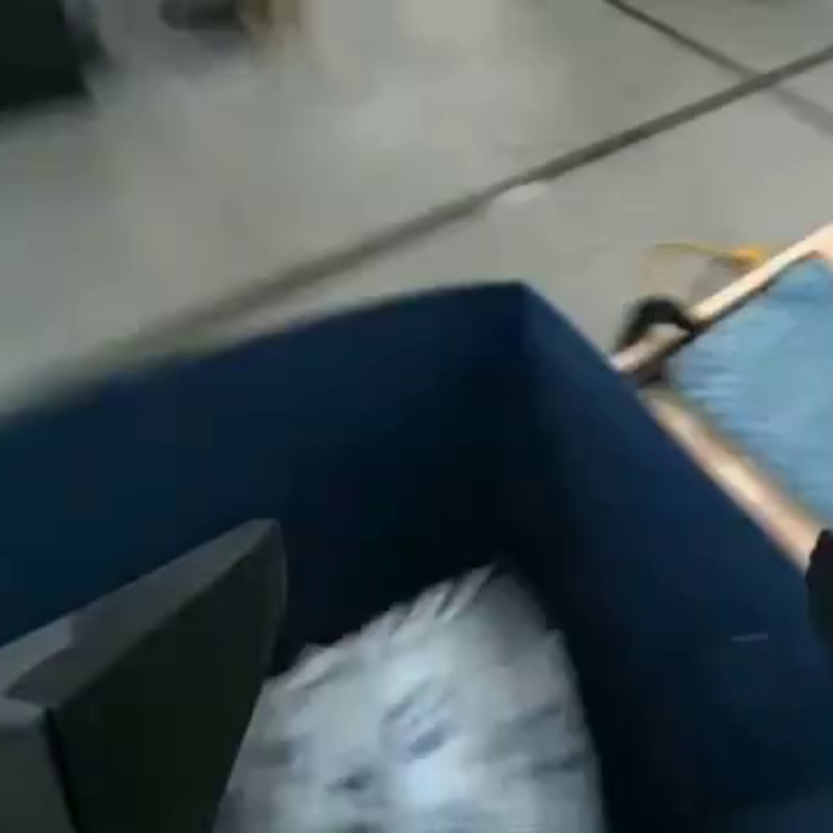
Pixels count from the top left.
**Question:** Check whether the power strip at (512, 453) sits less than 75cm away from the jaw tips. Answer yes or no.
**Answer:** No power strip in view, so I can't say.

